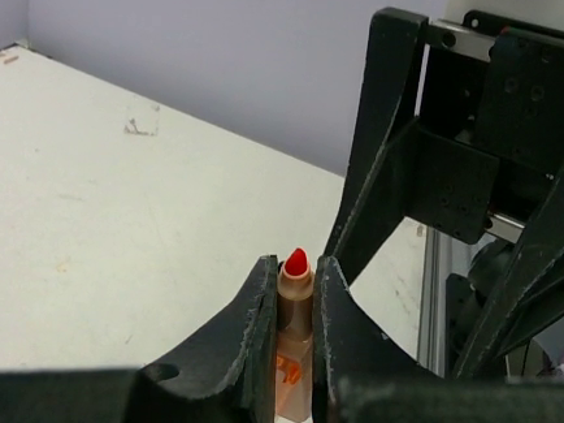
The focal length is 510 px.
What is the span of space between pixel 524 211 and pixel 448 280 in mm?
456

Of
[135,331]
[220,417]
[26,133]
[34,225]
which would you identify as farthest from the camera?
[26,133]

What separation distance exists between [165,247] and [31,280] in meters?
0.132

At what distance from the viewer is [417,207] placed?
230 millimetres

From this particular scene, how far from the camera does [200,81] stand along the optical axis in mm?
832

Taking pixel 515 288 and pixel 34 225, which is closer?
pixel 515 288

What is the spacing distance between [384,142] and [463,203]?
49 millimetres

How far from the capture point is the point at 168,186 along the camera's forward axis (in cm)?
66.1

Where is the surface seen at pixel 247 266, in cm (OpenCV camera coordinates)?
(-3.8, 6.1, 58.9)

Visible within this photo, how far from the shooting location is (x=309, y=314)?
12.8 cm

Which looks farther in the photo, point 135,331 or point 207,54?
point 207,54

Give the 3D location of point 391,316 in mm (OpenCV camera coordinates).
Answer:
(128, 122, 586)

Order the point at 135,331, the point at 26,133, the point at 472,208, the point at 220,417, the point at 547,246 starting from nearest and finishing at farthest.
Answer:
the point at 220,417 < the point at 547,246 < the point at 472,208 < the point at 135,331 < the point at 26,133

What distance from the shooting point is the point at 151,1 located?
0.784m

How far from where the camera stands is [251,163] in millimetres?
751

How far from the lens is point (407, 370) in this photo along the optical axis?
0.238 ft

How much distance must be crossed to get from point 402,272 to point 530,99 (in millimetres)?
497

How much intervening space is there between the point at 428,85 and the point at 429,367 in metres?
0.403

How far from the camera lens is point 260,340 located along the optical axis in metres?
0.091

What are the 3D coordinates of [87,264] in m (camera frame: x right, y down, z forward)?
(-0.194, 0.053, 0.535)

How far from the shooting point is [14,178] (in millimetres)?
601

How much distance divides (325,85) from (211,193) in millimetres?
253

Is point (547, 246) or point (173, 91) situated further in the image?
point (173, 91)
